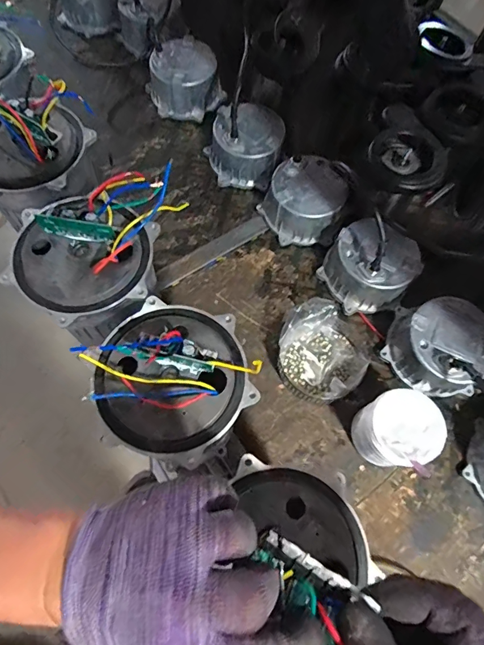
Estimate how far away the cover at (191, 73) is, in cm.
83.6
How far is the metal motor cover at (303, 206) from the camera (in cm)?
72.7
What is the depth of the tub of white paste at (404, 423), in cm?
57.3
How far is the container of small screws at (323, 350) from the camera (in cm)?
63.1
